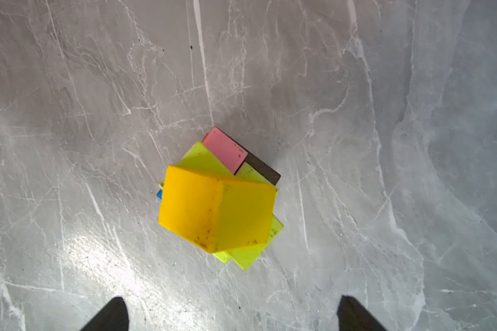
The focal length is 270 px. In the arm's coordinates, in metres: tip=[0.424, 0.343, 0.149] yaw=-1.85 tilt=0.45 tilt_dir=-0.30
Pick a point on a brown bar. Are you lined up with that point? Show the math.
Brown bar: pixel (266, 171)
Going straight down, the gripper lands at: (229, 263)
Error right in the picture ≈ 0.027 m
Error up in the picture ≈ 0.040 m
Picture right, in the arm's axes = (cos(yaw), sin(yaw)) = (cos(-1.85), sin(-1.85)) = (-0.276, -0.961)
Picture up, in the arm's axes = (-sin(yaw), cos(yaw)) = (0.961, -0.276)
Move = error right × picture right + error up × picture up = 0.027 × (-0.276, -0.961) + 0.040 × (0.961, -0.276) = (0.031, -0.037) m
New position = tip + move = (0.424, 0.343) + (0.031, -0.037) = (0.455, 0.306) m
Length of the move = √(0.031² + (-0.037)²) = 0.048 m
Lined up (within 0.02 m)? 0.048 ≥ 0.02, so no
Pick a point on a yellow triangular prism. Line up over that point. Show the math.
Yellow triangular prism: pixel (214, 213)
Going straight down, the gripper lands at: (229, 263)
Error right in the picture ≈ -0.006 m
Error up in the picture ≈ 0.029 m
Picture right, in the arm's axes = (cos(yaw), sin(yaw)) = (cos(-1.85), sin(-1.85)) = (-0.276, -0.961)
Picture up, in the arm's axes = (-sin(yaw), cos(yaw)) = (0.961, -0.276)
Move = error right × picture right + error up × picture up = -0.006 × (-0.276, -0.961) + 0.029 × (0.961, -0.276) = (0.030, -0.002) m
New position = tip + move = (0.424, 0.343) + (0.030, -0.002) = (0.454, 0.341) m
Length of the move = √(0.030² + (-0.002)²) = 0.030 m
Lined up before the move (within 0.02 m)? 0.030 ≥ 0.02, so no
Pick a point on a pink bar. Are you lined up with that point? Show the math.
Pink bar: pixel (225, 149)
Going straight down, the gripper lands at: (229, 263)
Error right in the picture ≈ -0.002 m
Error up in the picture ≈ 0.055 m
Picture right, in the arm's axes = (cos(yaw), sin(yaw)) = (cos(-1.85), sin(-1.85)) = (-0.276, -0.961)
Picture up, in the arm's axes = (-sin(yaw), cos(yaw)) = (0.961, -0.276)
Move = error right × picture right + error up × picture up = -0.002 × (-0.276, -0.961) + 0.055 × (0.961, -0.276) = (0.053, -0.013) m
New position = tip + move = (0.424, 0.343) + (0.053, -0.013) = (0.477, 0.330) m
Length of the move = √(0.053² + (-0.013)²) = 0.055 m
Lined up (within 0.02 m)? 0.055 ≥ 0.02, so no
